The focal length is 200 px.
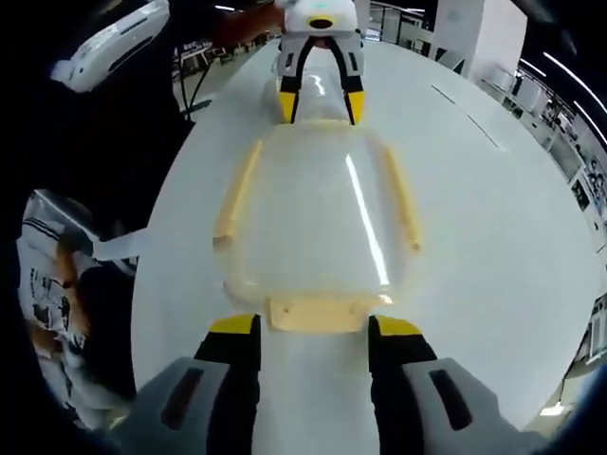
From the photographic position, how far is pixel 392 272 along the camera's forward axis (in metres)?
0.14

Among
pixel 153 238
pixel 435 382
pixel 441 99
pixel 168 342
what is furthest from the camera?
pixel 441 99

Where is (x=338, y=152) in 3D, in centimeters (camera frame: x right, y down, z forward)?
(2.6, -8.8, 21.1)

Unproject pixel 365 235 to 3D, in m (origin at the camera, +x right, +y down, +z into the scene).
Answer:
(0.041, 0.004, 0.159)

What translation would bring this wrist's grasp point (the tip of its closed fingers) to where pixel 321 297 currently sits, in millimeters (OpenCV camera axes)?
(-6, -9, 7)

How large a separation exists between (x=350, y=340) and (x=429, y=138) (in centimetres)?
27.9

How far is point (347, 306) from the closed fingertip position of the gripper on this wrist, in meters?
0.01

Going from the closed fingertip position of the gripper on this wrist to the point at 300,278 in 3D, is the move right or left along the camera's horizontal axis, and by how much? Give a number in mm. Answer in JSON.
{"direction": "left", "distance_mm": 22}

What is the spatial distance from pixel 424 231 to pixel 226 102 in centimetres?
39.9

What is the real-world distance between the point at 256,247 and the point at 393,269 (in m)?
0.11

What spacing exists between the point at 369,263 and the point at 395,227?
4.2 cm

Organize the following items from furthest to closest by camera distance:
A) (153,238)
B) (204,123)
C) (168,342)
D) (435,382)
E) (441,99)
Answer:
(441,99) > (204,123) > (153,238) > (168,342) > (435,382)

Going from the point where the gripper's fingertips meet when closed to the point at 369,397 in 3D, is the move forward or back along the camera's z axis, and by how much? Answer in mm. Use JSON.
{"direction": "back", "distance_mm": 30}

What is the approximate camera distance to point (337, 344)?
0.12m

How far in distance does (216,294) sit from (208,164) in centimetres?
15.9

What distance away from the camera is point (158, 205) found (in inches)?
7.15

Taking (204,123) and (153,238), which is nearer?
(153,238)

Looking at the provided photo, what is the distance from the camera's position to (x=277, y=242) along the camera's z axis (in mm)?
157

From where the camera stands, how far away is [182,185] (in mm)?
194

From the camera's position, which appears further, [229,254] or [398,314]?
[229,254]

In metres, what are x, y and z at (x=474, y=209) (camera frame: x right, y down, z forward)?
(0.182, -0.025, 0.174)

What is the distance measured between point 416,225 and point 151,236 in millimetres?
265

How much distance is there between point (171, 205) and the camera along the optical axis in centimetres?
18.0

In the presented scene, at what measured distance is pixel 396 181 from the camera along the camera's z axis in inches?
7.29

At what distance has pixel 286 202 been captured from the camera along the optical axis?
17.6 centimetres

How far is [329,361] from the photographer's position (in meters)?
0.11

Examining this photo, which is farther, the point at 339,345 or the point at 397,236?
the point at 397,236
